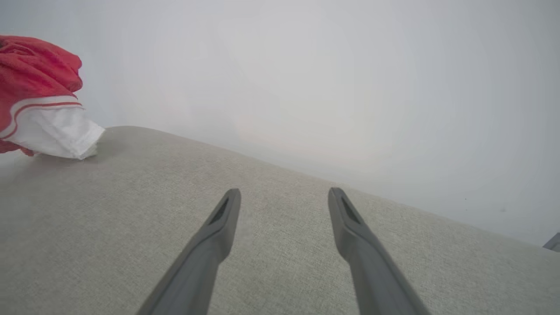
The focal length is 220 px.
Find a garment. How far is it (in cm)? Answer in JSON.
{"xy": [40, 109], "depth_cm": 31.2}
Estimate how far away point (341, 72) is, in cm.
39.9
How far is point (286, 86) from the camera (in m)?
0.460
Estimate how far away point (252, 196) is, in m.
0.312
